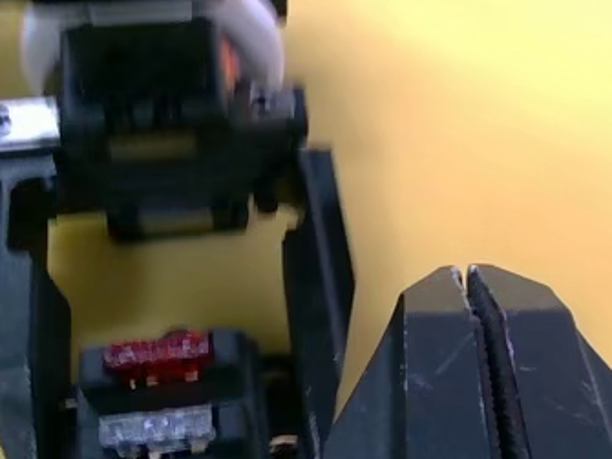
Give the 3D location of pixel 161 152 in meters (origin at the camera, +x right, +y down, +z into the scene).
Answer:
(-0.032, -0.017, 0.166)

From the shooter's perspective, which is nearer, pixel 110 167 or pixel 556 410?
pixel 556 410

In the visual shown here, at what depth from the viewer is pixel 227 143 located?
16.7cm

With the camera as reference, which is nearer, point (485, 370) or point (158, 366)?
point (485, 370)

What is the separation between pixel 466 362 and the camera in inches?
2.68

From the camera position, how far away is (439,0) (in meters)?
0.281

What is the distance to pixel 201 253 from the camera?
0.624 feet

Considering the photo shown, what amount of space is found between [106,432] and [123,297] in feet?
0.202

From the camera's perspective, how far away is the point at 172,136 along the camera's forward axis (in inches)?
6.35

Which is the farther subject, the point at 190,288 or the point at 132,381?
the point at 190,288

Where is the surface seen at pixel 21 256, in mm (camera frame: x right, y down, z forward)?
(-58, 6, 157)

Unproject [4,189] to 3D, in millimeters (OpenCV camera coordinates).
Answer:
(-62, -8, 159)

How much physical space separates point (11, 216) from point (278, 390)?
6.7 centimetres

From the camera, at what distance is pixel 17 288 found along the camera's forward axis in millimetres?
153

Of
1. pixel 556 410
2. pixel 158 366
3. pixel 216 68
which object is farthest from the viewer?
pixel 216 68

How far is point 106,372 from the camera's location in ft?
0.429

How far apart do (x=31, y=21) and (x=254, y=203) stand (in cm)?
6.8

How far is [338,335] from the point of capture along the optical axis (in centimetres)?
14.8

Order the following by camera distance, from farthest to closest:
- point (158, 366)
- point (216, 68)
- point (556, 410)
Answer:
point (216, 68) > point (158, 366) > point (556, 410)

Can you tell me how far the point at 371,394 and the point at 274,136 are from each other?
0.108 meters

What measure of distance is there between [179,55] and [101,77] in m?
0.017

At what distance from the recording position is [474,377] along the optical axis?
0.218 ft

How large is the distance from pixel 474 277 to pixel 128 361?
68 millimetres
